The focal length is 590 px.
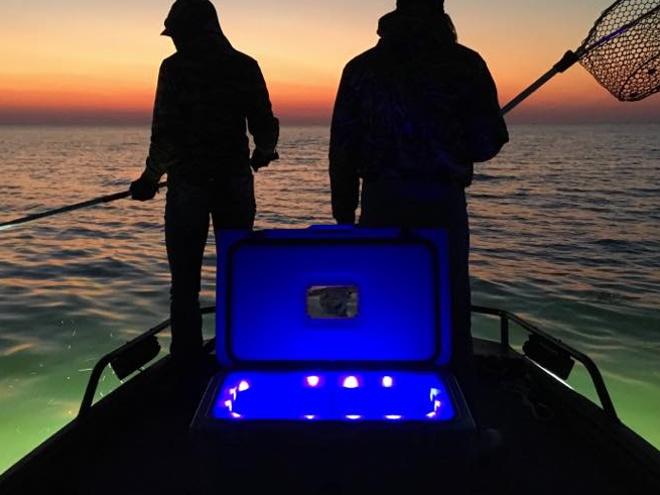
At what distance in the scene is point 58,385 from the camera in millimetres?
7699

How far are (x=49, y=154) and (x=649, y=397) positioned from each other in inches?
3150

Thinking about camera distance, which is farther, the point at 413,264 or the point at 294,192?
the point at 294,192

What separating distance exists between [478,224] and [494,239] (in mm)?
3889

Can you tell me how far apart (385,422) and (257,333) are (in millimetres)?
762

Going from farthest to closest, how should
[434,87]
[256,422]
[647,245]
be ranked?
[647,245] → [434,87] → [256,422]

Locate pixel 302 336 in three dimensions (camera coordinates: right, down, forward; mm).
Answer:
(-124, 396, 2639)

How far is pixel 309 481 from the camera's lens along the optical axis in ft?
7.29

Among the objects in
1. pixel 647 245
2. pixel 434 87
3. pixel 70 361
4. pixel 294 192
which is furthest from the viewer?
pixel 294 192

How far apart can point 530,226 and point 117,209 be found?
19.1 m

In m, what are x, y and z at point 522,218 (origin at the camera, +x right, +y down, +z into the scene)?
(8.50, -1.32, 26.29)

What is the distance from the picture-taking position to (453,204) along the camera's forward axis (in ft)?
11.7

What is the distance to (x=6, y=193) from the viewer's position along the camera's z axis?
32.8m

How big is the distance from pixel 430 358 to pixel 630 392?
22.0ft

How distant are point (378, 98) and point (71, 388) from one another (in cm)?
615

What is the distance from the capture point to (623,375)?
886 centimetres

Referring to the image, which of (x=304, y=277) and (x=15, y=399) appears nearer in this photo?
(x=304, y=277)

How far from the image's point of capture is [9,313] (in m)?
10.8

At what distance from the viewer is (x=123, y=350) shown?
3742mm

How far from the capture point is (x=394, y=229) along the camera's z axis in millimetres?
2708

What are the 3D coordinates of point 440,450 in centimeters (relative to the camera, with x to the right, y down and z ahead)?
(40, 73, 217)

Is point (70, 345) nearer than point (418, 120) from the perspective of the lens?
No

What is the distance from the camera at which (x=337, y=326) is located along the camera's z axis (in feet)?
8.64
